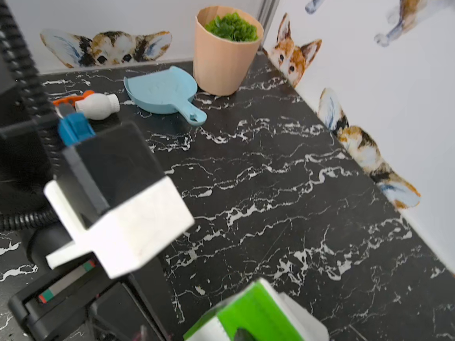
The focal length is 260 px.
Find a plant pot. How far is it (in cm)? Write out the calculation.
Pixel: (223, 58)
Edge pixels: (194, 50), (256, 51)
Span in the image = √((256 − 194)² + (51 − 50)²) = 62 px
Real span ≈ 12.0 cm
Depth = focal length × real span / span in the image = 260 × 12.0 / 62 = 50.3 cm
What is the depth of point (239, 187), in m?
0.448
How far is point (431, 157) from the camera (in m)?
0.446
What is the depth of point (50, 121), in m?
0.106
